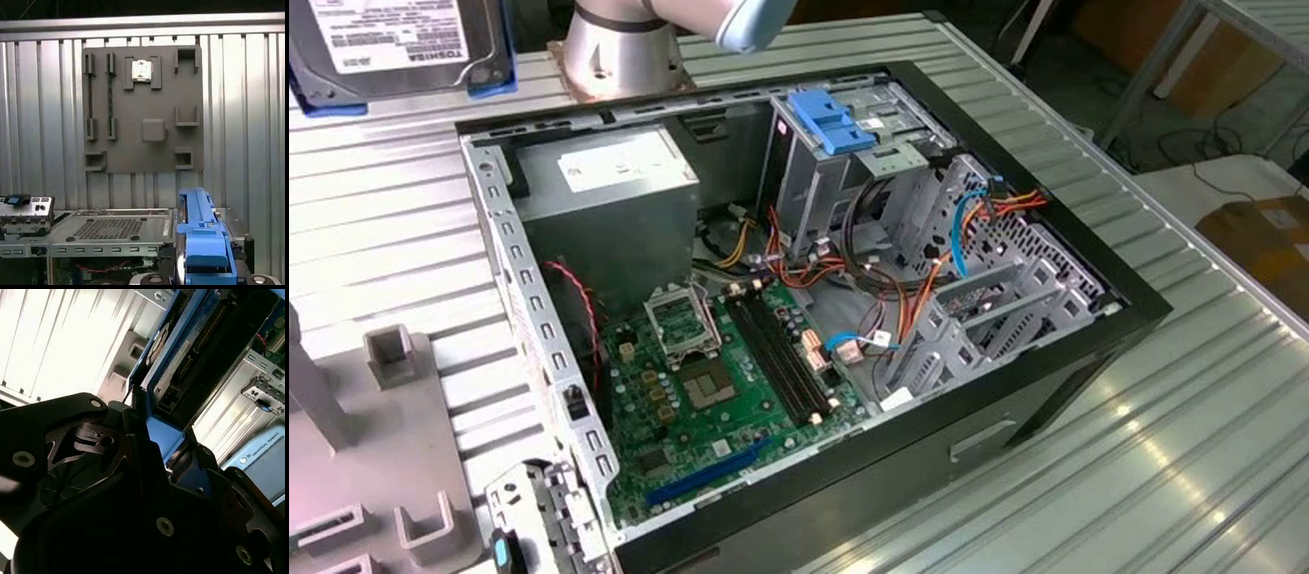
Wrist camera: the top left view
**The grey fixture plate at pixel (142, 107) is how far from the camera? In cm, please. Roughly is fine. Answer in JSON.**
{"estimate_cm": 51}

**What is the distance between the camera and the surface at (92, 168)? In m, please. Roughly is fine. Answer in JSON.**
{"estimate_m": 0.49}

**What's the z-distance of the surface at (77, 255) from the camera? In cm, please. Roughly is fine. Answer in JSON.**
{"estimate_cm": 36}

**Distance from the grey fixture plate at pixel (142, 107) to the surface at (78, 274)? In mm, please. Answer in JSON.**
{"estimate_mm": 308}

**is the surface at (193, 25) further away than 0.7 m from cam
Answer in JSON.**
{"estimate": false}

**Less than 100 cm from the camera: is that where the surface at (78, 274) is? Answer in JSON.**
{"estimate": true}

